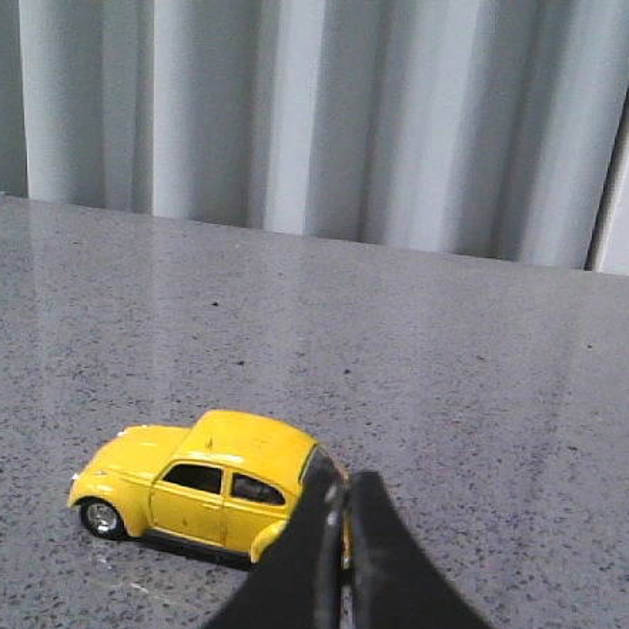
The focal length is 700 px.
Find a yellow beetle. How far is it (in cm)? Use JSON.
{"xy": [216, 484], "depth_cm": 23.3}
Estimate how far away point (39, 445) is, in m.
0.295
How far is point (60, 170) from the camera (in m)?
0.674
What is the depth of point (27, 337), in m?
0.391
